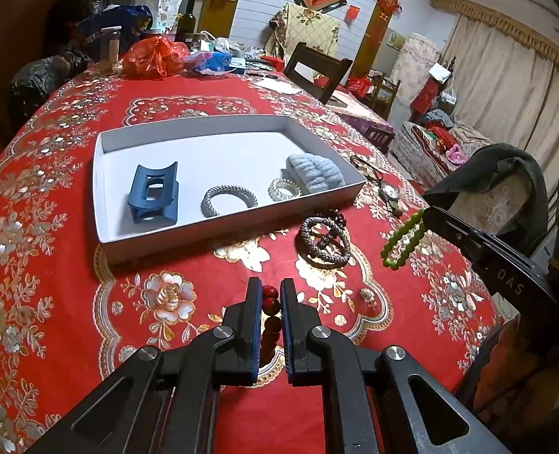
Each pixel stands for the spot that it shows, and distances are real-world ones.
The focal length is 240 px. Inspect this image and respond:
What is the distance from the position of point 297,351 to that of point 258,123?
0.405 m

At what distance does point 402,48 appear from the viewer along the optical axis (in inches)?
99.58

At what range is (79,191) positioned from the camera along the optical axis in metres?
0.220

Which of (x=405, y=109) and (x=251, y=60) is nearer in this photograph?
(x=251, y=60)

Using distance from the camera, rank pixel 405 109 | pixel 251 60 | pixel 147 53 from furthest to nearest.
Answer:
pixel 405 109 > pixel 251 60 > pixel 147 53

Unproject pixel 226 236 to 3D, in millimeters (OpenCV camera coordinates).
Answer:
(-53, 10, 240)

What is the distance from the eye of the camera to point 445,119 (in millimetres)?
2397

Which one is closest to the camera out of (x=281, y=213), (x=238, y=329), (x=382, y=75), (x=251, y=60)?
(x=238, y=329)

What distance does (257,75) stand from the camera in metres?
0.773

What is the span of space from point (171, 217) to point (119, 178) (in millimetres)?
106

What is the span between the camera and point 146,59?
51.3 cm

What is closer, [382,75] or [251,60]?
[251,60]

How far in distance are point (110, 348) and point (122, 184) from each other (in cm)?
19.3

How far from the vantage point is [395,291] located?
252 mm

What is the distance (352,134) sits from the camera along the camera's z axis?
56.4cm

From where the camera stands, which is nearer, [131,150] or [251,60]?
[131,150]

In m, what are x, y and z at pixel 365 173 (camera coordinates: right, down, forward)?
(0.156, -0.096, 0.415)

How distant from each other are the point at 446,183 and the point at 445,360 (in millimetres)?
1077

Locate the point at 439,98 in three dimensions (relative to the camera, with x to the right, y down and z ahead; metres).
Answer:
(2.229, -1.767, 2.471)

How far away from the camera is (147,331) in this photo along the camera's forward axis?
15.5 cm

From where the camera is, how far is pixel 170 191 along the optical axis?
21.5 centimetres

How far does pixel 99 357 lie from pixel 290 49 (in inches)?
121.59
